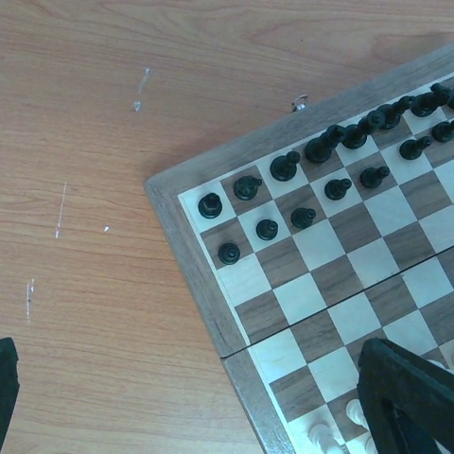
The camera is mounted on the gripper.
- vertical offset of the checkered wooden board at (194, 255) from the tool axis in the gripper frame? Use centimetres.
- down: 6.1cm
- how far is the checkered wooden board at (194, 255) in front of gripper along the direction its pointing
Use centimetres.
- ~16.7cm
